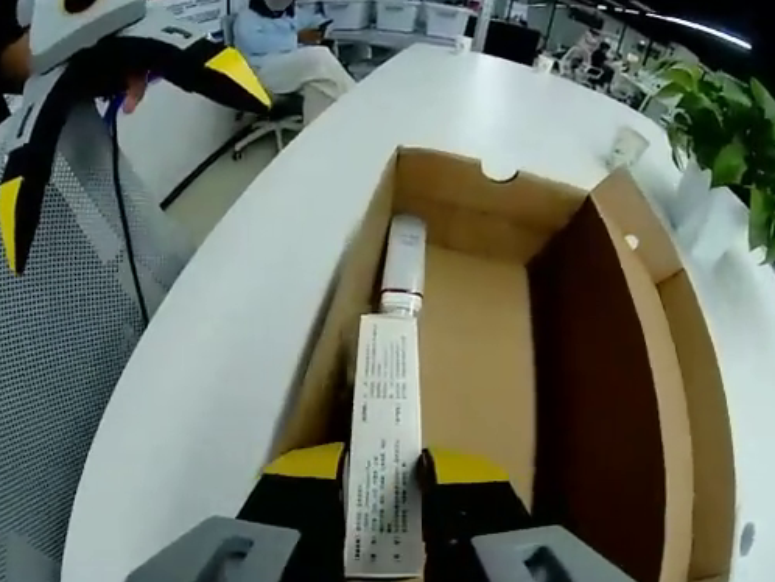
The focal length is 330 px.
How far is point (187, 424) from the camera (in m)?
0.170
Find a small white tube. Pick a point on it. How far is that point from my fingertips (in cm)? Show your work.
Where the fingertips would meet: at (414, 427), depth ≈ 12.8 cm
Small white tube: at (400, 298), depth ≈ 20.7 cm
Forward = object depth - fingertip depth = 20.7 - 12.8 = 7.9 cm
Right of the fingertips ≈ -0.3 cm
Down from the fingertips ≈ -5.3 cm
Total distance = √(forward² + right² + down²) = √(7.9² + (-0.3)² + (-5.3)²) = 9.5 cm
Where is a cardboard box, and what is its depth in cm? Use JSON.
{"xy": [553, 352], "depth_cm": 21.0}
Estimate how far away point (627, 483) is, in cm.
10.4
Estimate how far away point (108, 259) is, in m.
0.189
